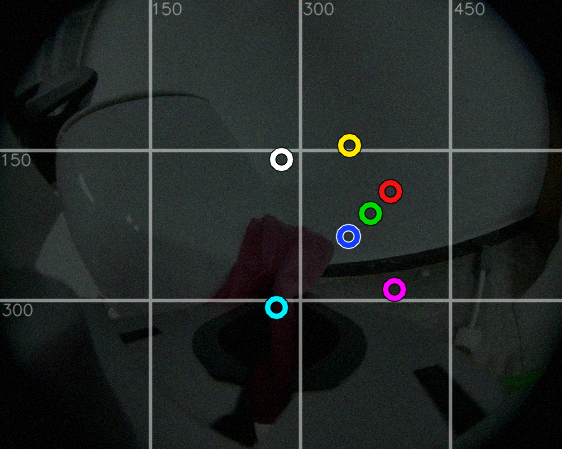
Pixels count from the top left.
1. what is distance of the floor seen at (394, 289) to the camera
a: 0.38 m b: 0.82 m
a: 0.38 m
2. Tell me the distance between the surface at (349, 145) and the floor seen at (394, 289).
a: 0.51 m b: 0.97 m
a: 0.51 m
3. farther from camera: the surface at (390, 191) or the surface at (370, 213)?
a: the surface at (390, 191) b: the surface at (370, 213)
b: the surface at (370, 213)
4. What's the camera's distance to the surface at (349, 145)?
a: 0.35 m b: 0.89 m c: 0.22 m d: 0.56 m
c: 0.22 m
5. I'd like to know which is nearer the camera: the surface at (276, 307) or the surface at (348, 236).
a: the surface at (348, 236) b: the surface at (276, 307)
b: the surface at (276, 307)
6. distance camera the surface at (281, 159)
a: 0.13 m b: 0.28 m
b: 0.28 m
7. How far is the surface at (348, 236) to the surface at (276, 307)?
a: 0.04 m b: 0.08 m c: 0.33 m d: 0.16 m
c: 0.33 m
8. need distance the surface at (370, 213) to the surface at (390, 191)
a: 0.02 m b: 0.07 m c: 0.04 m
b: 0.07 m
